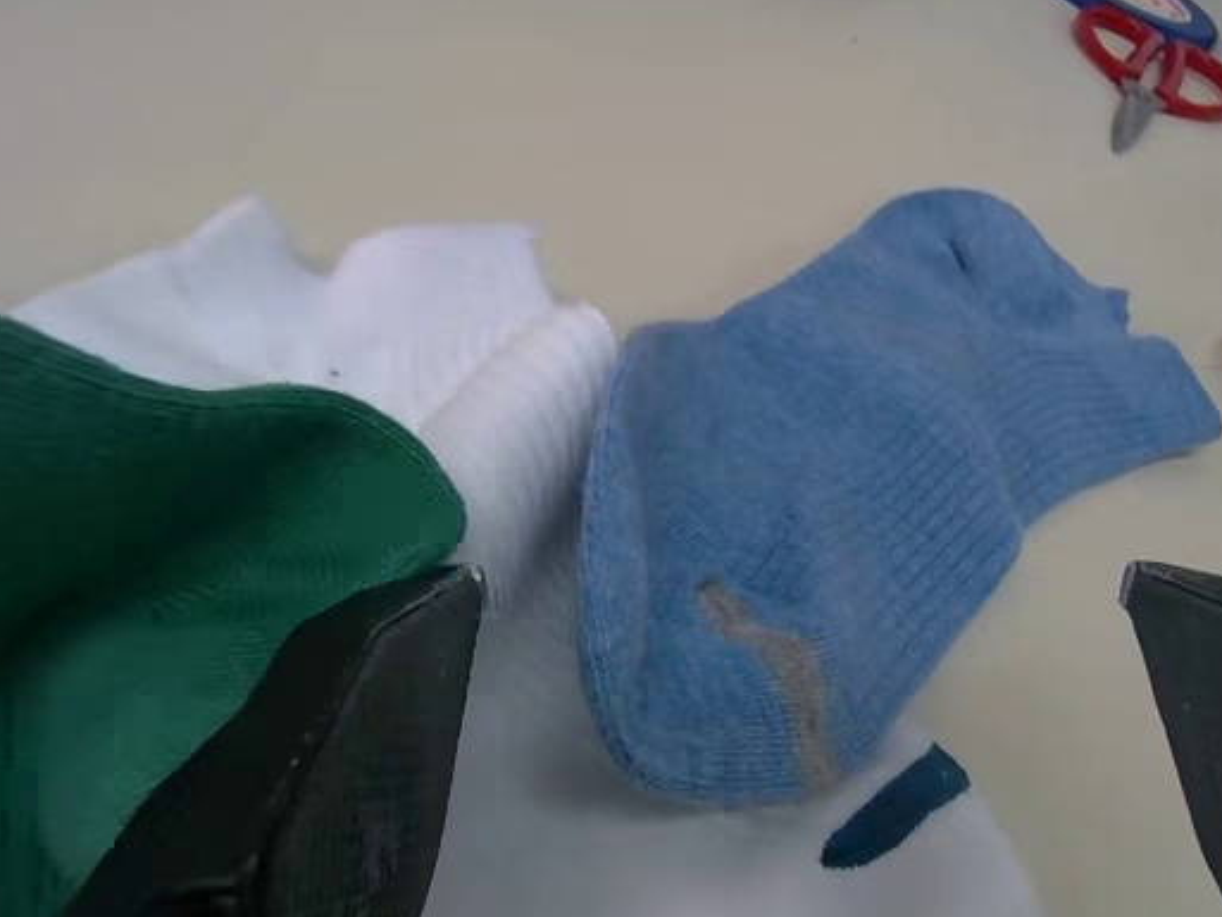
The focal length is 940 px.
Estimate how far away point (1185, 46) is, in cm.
46.9
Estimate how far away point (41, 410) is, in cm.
7.5
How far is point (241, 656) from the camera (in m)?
0.097
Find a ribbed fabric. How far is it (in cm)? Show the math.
Pixel: (827, 458)
Opposite edges: (683, 325), (962, 625)
Size in pixels = sqrt((962 - 683)^2 + (625 - 325)^2) = 410 px
Physical size: about 8.0 cm
Depth = focal length * physical size / size in pixels = 940 * 8.0 / 410 = 18.3 cm
